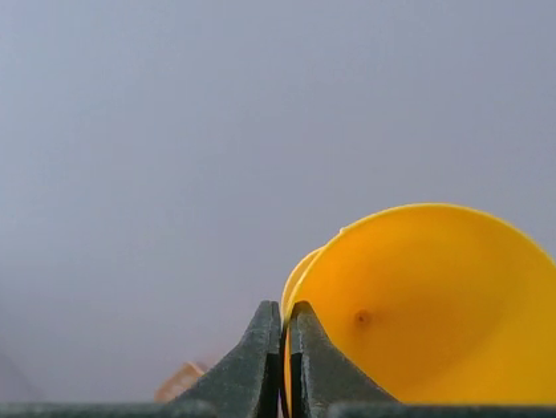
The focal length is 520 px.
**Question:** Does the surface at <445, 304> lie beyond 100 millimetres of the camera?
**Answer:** yes

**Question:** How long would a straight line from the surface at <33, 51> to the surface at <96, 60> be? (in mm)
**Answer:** 94 millimetres

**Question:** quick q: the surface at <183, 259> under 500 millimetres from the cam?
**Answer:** no

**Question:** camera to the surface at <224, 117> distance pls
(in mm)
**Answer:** 687 millimetres

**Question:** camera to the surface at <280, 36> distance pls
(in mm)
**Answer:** 629 millimetres

